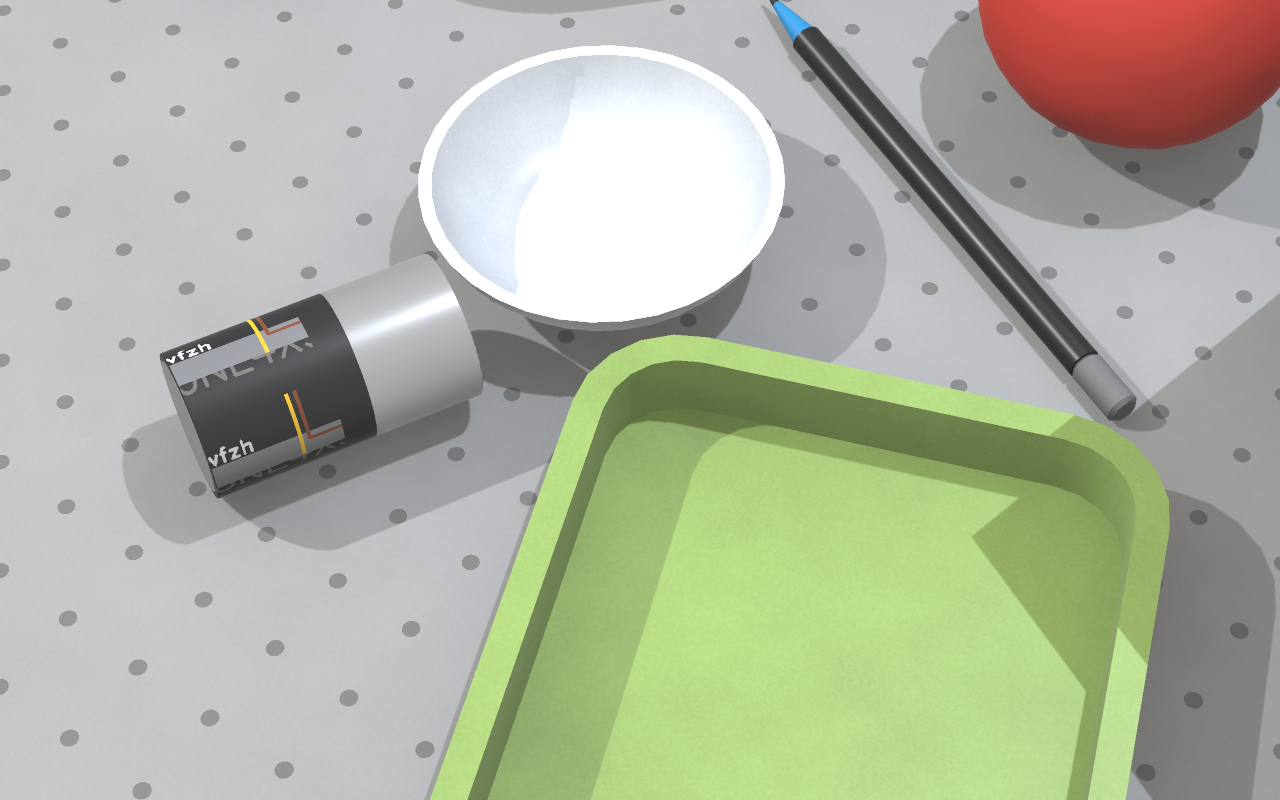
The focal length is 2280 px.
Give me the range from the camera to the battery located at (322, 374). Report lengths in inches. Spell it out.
nineteen inches
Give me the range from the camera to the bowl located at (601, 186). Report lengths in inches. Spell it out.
twenty-one inches
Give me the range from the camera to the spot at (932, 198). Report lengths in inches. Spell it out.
twenty-one inches
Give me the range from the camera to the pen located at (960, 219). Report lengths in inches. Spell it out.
twenty-one inches
